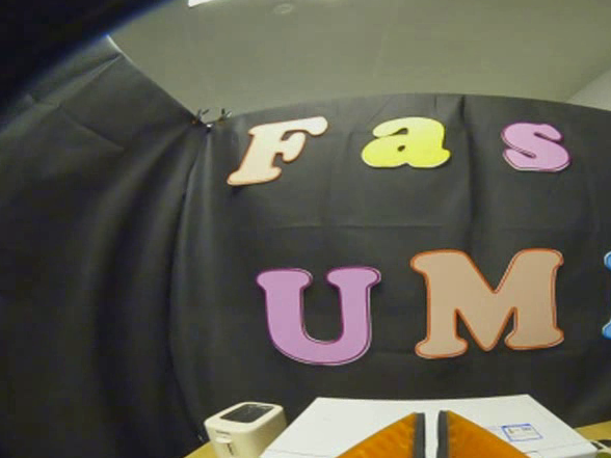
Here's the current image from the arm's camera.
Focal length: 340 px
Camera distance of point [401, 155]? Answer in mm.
Around 712 millimetres.
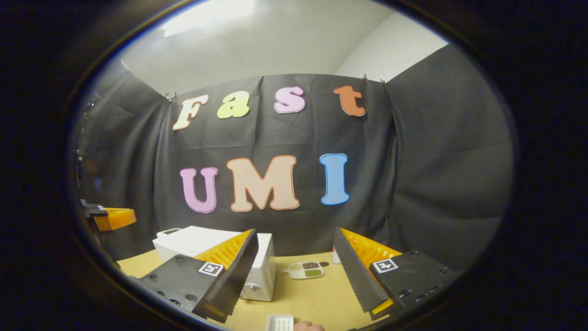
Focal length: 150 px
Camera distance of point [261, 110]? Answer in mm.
Around 827 millimetres.
